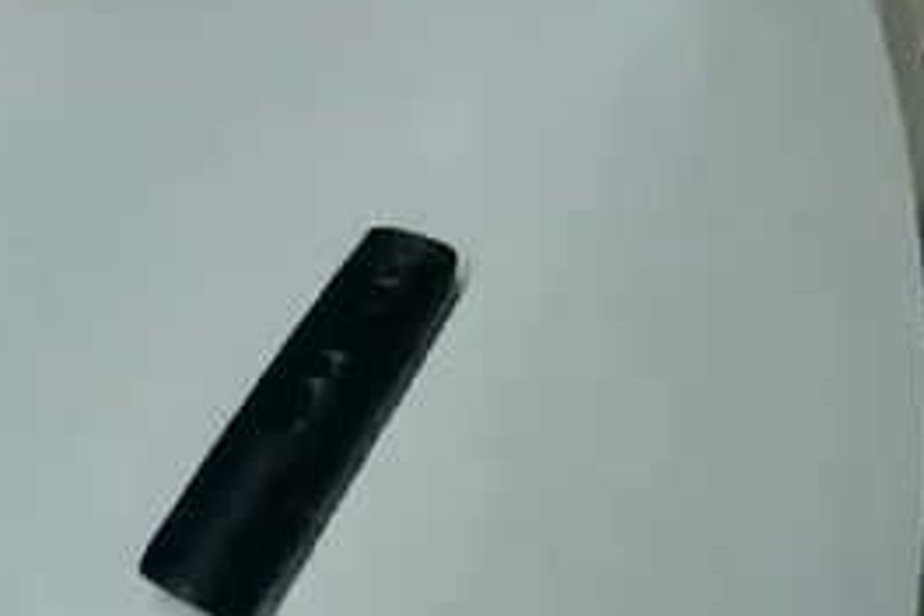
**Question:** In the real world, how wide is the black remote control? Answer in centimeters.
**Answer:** 4.2 cm.

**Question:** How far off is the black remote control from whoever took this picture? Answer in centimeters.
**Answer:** 20.6 cm.

